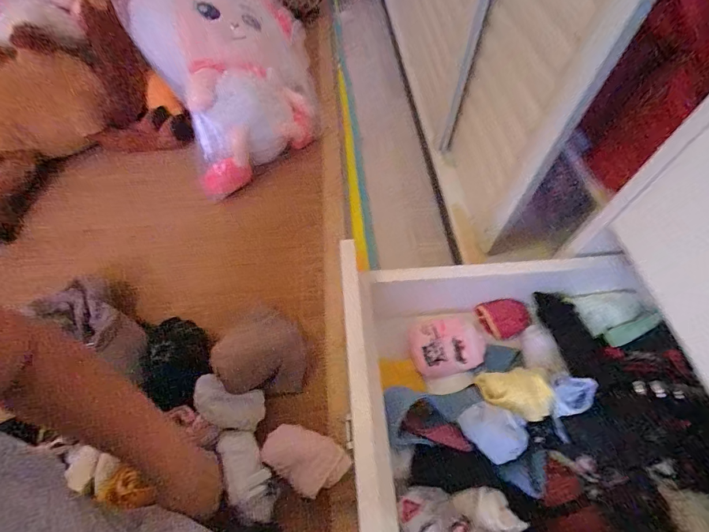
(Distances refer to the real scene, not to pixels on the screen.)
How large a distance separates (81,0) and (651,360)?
48.17 inches

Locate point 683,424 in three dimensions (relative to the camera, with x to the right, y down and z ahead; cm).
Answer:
(39.4, 19.0, 41.1)

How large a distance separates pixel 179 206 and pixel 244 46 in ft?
1.338

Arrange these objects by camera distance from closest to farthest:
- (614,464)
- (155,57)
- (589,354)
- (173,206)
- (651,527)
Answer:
(651,527), (614,464), (589,354), (173,206), (155,57)

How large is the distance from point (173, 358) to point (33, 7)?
0.861 metres

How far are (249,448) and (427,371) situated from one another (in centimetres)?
25.0

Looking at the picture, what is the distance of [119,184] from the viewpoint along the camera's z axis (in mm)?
749

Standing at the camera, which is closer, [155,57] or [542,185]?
[542,185]

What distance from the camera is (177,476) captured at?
0.394 metres

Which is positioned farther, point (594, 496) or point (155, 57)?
point (155, 57)

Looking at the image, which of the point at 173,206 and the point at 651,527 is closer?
the point at 651,527

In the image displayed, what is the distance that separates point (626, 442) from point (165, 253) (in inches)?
31.12

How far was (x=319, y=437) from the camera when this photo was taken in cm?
45.6

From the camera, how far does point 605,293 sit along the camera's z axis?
0.506 meters

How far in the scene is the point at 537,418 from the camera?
420 mm

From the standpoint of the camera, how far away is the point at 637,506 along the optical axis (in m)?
0.378

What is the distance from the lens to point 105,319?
20.02 inches

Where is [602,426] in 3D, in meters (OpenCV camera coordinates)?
(0.311, 0.201, 0.430)

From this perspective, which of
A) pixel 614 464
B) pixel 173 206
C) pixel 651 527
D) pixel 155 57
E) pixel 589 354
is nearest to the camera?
pixel 651 527

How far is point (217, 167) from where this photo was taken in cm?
66.2

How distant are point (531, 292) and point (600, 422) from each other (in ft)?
0.593

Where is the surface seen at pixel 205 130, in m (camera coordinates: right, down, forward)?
(-0.289, -0.263, 0.667)

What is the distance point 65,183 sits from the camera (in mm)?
726
